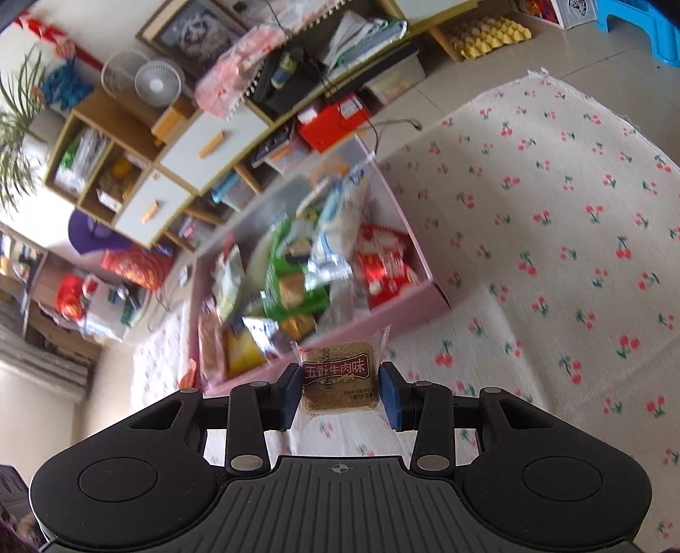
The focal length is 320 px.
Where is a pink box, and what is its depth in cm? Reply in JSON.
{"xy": [374, 315], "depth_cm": 19.7}
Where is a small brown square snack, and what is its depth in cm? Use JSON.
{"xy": [340, 379], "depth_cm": 12.6}
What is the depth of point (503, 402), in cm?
7.9
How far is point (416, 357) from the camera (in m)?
0.215
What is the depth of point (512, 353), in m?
0.176
